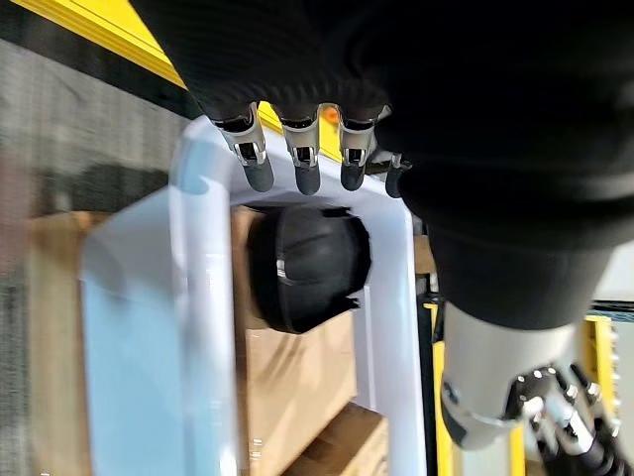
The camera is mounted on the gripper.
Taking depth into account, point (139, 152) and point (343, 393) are 46.5 cm apart.
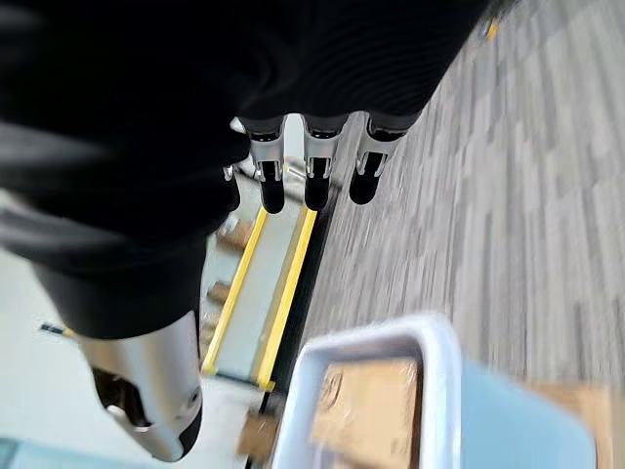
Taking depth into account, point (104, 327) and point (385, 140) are 11.5 cm apart.
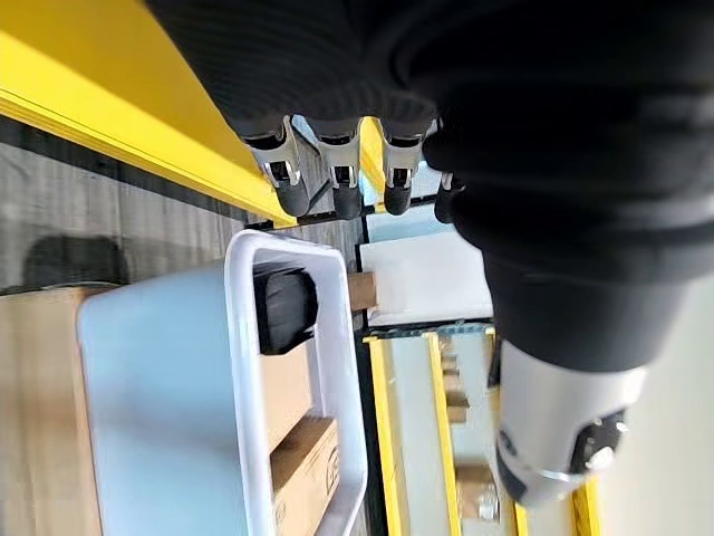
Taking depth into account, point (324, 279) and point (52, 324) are 36.7 cm apart.
